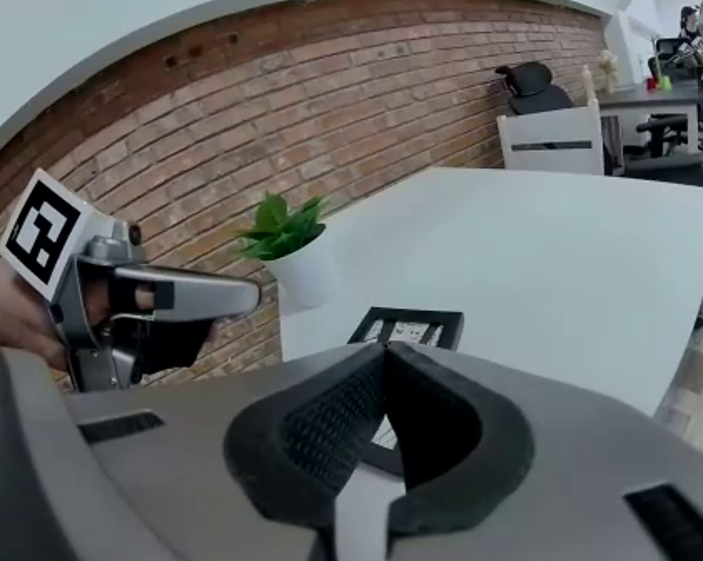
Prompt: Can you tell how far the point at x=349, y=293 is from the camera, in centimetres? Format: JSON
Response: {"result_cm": 39.2}

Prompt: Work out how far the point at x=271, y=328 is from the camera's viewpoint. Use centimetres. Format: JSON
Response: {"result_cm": 89.1}

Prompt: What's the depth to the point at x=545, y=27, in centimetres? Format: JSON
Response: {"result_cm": 74.1}

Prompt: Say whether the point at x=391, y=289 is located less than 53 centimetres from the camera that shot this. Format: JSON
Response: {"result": true}

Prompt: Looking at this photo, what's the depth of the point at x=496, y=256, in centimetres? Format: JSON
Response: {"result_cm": 30.4}

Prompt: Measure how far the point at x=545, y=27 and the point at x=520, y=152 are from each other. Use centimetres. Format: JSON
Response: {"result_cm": 113.3}

